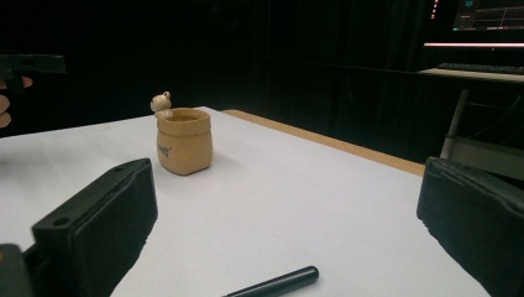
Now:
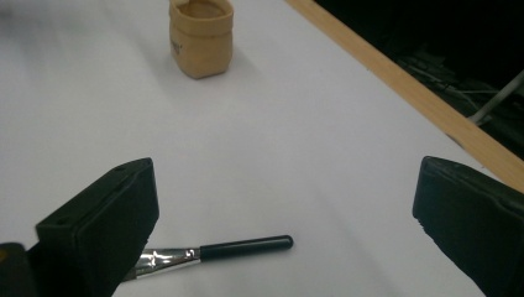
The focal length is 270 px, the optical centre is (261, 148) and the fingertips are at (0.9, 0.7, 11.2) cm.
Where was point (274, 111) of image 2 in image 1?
[263, 185]
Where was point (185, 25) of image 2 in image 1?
[173, 128]
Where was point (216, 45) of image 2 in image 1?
[200, 141]
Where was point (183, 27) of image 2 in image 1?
[170, 131]
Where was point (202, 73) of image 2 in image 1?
[190, 169]
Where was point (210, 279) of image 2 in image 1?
out of view
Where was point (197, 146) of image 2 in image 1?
[199, 220]
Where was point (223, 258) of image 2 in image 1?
out of view
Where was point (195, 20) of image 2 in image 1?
[181, 123]
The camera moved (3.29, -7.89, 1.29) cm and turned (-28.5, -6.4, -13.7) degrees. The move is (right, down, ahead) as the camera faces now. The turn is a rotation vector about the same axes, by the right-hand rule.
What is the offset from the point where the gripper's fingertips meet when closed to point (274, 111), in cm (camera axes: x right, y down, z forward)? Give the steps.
Match in image 1: (263, 185)
Lens distortion: small
Corrected for the turn = (263, 185) rotated by (28.5, 6.4, 13.7) degrees = (302, 50)
Shift in y = 50 - 111 = -61 px
Pixels from centre = 50 - 148 = -98 px
Depth = (focal length × move down - pixels from centre × move ahead) / shift = (270 × (-7.89) - (-98) × 1.29) / (-61) = (-2130.3 - (-126.42)) / (-61) = -2003.88 / (-61) = 32.9 cm
Right of the camera = (x - centre x) × depth / focal length = (274 - 261) × 32.9 / 270 = 1.6 cm
Down from the camera = (y - centre y) × depth / focal length = (111 - 148) × 32.9 / 270 = -4.5 cm
Offset = (right, down, depth) - fingertips = (1.6, -4.5, 32.9) - (0.9, 0.7, 11.2) = (0.7, -5.2, 21.7) cm
Between the fingers? no
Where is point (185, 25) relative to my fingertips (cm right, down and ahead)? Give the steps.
Match in image 1: (173, 128)
Lens distortion: small
Corrected for the turn = (173, 128) rotated by (28.5, 6.4, 13.7) degrees = (218, -43)
Shift in y = -43 - 25 = -68 px
Pixels from centre = -43 - 148 = -191 px
Depth = (focal length × move down - pixels from centre × move ahead) / shift = (270 × (-7.89) - (-191) × 1.29) / (-68) = (-2130.3 - (-246.39)) / (-68) = -1883.91 / (-68) = 27.7 cm
Right of the camera = (x - centre x) × depth / focal length = (185 - 261) × 27.7 / 270 = -7.8 cm
Down from the camera = (y - centre y) × depth / focal length = (25 - 148) × 27.7 / 270 = -12.6 cm
Offset = (right, down, depth) - fingertips = (-7.8, -12.6, 27.7) - (0.9, 0.7, 11.2) = (-8.7, -13.3, 16.5) cm
Between the fingers? no
